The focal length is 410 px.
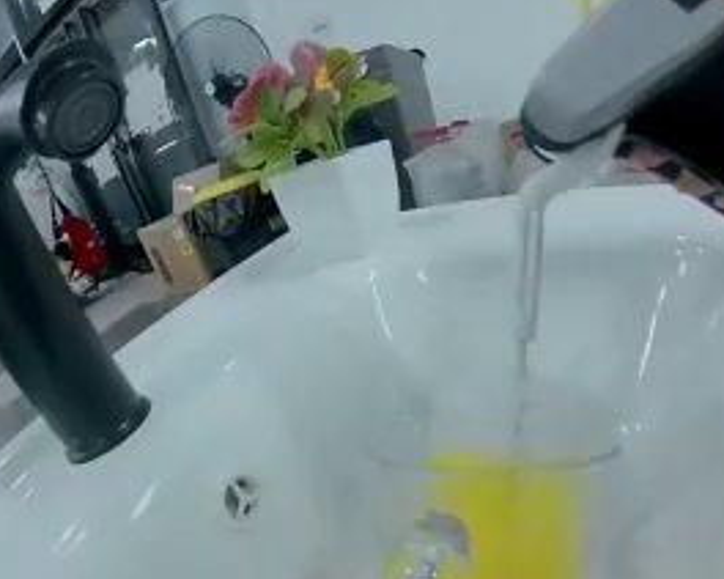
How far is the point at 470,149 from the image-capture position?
147.3 centimetres

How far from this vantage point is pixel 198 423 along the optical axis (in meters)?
0.162

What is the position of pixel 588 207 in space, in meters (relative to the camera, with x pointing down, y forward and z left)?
(-0.067, 0.289, -0.163)

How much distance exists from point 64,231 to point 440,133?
3735 millimetres

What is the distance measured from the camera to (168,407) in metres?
0.172

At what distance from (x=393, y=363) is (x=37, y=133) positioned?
204mm

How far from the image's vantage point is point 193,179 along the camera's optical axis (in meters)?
2.748

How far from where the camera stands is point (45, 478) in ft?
0.462

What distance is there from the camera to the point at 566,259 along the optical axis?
0.241 m

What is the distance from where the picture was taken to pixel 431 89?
7.001ft

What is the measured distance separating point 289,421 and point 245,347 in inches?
1.97

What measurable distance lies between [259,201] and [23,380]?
6.757 ft

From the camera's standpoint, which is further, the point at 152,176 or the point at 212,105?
the point at 152,176

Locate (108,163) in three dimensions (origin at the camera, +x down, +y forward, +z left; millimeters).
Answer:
(-1248, 3581, 2288)

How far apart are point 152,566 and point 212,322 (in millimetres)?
154

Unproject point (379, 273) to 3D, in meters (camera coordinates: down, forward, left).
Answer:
(-0.011, 0.270, -0.011)

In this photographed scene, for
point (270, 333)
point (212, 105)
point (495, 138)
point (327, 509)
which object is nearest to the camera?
point (327, 509)

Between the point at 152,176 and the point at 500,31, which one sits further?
the point at 152,176

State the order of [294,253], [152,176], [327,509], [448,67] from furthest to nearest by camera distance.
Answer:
[152,176]
[448,67]
[294,253]
[327,509]

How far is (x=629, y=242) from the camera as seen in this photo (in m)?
0.225

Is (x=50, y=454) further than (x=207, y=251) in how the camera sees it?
No

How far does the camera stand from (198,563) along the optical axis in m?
0.125

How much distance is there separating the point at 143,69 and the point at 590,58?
3833mm
